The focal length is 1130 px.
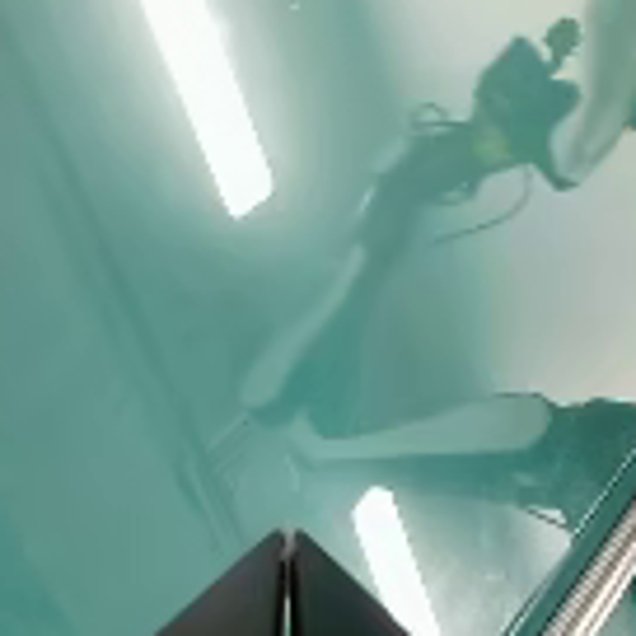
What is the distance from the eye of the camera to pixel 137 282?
0.421m

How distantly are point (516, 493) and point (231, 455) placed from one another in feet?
0.710

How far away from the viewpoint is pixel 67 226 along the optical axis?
0.396 m

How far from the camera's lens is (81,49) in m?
0.394

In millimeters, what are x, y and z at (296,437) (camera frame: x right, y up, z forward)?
(-9, -52, 488)

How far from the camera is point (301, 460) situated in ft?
1.616

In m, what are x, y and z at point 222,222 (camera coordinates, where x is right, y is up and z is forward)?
(-0.038, 0.038, 0.448)

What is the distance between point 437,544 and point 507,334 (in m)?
0.116

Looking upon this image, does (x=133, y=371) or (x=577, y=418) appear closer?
(x=133, y=371)

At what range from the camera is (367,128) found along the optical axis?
503mm

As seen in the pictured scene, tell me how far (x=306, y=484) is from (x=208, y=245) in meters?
0.121

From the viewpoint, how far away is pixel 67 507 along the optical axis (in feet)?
1.331

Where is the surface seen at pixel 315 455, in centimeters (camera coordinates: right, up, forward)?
(-0.1, -6.1, 49.9)

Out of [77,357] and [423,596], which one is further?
[423,596]

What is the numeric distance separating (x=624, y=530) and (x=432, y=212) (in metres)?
0.278

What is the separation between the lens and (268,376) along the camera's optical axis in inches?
18.62

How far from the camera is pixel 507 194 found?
0.582 meters

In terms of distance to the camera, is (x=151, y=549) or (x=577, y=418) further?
(x=577, y=418)

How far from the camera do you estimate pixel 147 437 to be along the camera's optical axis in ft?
1.409

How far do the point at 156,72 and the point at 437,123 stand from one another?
16.6 cm

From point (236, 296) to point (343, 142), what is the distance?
8.9cm
